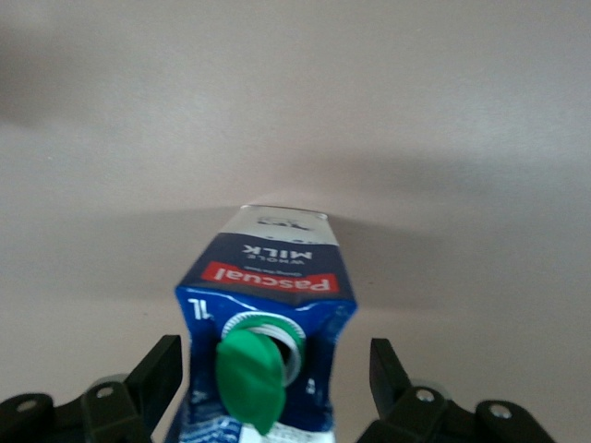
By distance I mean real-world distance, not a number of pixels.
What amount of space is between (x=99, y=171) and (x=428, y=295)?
0.318 meters

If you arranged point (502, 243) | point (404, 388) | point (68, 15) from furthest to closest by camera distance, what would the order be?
point (502, 243)
point (68, 15)
point (404, 388)

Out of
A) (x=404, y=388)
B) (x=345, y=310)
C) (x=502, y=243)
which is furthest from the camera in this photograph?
(x=502, y=243)

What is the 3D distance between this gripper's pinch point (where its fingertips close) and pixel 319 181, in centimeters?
18.2

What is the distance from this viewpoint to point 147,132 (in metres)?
0.301

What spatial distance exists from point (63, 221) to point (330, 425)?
29.8cm

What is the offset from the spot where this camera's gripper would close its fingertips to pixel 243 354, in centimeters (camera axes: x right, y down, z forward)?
(-0.9, -1.7, -4.1)

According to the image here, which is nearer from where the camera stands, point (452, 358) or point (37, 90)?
point (37, 90)

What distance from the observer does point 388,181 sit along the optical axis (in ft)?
1.028

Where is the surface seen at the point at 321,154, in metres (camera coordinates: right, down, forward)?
(0.020, -0.061, 0.307)

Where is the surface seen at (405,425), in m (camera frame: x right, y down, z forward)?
(0.028, 0.051, 0.091)

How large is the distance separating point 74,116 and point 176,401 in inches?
11.25

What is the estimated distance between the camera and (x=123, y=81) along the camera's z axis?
11.49 inches

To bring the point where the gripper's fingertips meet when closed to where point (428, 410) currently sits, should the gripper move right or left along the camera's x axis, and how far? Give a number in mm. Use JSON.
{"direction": "right", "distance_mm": 47}

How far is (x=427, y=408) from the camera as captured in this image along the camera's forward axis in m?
0.102

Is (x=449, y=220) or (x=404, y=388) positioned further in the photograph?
(x=449, y=220)

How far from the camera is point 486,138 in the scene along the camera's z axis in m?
0.306

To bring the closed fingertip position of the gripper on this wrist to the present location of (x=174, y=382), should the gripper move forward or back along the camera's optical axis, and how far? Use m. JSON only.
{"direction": "back", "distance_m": 0.019}

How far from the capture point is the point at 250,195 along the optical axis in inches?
12.39

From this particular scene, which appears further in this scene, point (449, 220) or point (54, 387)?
point (54, 387)

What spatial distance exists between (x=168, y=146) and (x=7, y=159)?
139 mm

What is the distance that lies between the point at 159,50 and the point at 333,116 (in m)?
0.151

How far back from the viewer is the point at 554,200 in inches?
12.55

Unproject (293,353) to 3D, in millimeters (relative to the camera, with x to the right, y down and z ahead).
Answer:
(-2, 47, 132)

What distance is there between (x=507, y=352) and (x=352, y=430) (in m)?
0.177

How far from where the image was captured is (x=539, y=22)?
0.936 ft

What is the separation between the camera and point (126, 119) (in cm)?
29.9
